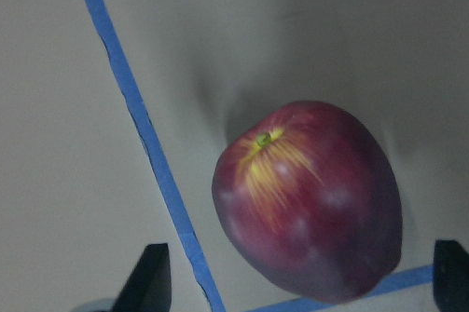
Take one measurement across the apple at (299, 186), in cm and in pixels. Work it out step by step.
Real size ≈ 8.2 cm
Opposite edges: (252, 127), (377, 283)
Size in the image = √((377 − 252)² + (283 − 127)²) = 200 px
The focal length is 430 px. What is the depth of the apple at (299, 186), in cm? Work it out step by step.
Depth = focal length × real size ÷ size in the image = 430 × 8.2 ÷ 200 = 17.6 cm
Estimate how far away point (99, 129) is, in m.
0.233
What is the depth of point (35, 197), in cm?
24.3
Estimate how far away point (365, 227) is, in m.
0.171
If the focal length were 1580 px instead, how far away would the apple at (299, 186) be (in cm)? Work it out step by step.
Depth = focal length × real size ÷ size in the image = 1580 × 8.2 ÷ 200 = 64.8 cm
